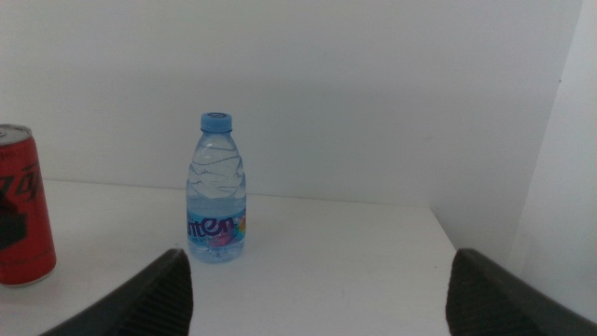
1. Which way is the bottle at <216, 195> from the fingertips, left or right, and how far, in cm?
9.4 cm left
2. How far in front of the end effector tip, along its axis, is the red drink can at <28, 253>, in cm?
25.0 cm
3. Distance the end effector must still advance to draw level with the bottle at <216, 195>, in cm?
30.8 cm
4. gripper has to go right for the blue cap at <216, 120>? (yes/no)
No
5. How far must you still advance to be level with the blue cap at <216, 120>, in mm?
322 mm
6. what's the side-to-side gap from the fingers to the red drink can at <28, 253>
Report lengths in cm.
26.6 cm left
